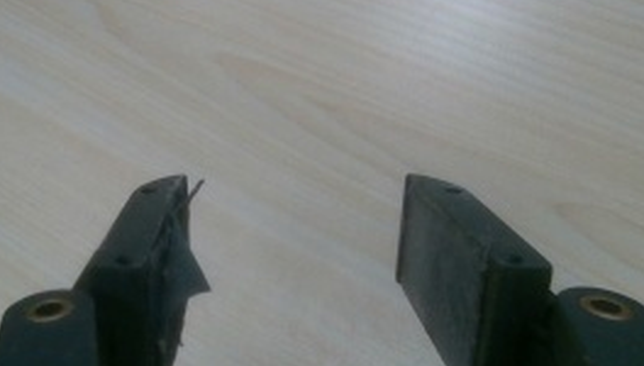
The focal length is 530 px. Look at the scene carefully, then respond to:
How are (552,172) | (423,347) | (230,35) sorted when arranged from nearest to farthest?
(423,347), (552,172), (230,35)

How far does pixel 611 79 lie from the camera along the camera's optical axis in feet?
0.73

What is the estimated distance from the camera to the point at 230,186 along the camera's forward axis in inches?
7.52

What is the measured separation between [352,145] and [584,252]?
8.4 cm

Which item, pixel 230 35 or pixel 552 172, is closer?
pixel 552 172

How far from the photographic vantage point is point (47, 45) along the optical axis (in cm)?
22.2

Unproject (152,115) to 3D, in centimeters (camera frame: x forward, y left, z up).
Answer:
(20.5, 6.8, 2.7)

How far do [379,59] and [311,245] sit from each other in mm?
88

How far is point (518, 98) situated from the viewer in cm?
21.6

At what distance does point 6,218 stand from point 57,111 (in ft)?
0.16

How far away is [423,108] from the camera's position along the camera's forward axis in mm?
212

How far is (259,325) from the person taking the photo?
0.547 ft

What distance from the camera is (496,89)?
21.8cm

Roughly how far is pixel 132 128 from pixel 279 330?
98 mm

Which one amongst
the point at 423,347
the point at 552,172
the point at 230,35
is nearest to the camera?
the point at 423,347

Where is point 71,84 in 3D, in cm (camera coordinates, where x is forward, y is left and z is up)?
(21.2, 10.6, 4.2)

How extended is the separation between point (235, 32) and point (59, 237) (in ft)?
0.37

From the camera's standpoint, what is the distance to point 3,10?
23.2cm

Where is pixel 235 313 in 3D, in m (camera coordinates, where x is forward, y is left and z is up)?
(0.168, 0.028, -0.042)

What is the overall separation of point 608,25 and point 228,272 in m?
0.19

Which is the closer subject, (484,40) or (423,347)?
(423,347)

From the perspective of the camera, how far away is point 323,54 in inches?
8.84
